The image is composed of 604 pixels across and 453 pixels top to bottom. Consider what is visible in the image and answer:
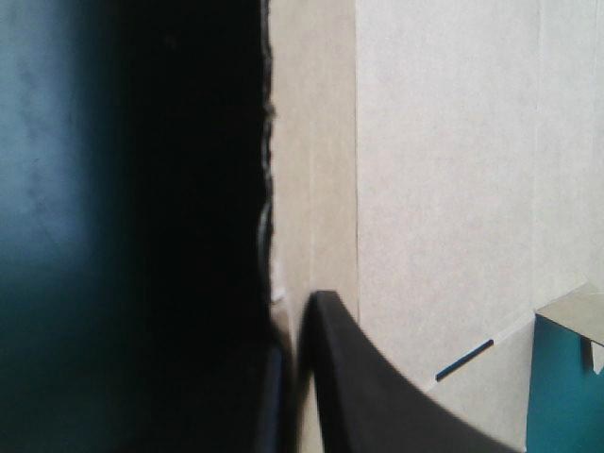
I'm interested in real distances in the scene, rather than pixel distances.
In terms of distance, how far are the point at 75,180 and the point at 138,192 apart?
0.58 inches

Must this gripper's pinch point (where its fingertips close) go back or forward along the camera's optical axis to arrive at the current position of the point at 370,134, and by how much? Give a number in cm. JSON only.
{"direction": "forward", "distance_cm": 7.3}

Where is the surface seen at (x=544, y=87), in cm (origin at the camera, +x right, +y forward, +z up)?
(16.0, 30.7, 7.6)

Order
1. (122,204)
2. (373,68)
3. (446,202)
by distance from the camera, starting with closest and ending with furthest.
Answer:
(122,204)
(373,68)
(446,202)

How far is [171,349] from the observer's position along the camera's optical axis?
0.129 m

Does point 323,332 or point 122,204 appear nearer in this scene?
point 323,332

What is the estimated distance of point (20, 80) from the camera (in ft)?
0.350

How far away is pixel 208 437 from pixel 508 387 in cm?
30.1

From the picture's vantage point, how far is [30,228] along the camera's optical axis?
0.356 ft

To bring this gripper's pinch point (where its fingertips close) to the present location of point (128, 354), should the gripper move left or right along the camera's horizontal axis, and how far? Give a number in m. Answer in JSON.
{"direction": "left", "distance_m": 0.046}

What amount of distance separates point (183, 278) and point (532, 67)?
26.3cm

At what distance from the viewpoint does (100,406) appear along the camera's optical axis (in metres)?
0.120

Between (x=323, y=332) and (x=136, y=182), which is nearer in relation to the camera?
(x=323, y=332)

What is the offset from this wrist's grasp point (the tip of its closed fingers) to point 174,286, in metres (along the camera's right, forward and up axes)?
(-0.036, 0.009, 0.008)

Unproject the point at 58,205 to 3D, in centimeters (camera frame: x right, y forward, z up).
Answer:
(-5.7, 11.1, -0.1)

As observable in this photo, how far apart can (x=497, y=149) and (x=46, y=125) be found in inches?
9.33

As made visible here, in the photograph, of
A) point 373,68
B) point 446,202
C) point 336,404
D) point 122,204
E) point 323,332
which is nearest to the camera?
point 336,404

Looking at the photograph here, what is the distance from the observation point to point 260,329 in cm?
9.4

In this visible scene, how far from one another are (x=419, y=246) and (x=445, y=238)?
23 mm

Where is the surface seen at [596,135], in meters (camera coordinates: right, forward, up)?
(0.242, 0.383, 0.055)

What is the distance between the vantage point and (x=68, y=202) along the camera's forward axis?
11.2cm

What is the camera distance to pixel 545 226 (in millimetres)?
328

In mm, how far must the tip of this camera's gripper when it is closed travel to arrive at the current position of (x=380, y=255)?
93

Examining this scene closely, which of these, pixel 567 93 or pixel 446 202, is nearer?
pixel 446 202

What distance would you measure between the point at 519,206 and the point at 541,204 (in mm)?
34

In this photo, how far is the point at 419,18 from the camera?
0.210 metres

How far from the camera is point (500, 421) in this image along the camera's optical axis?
0.304 meters
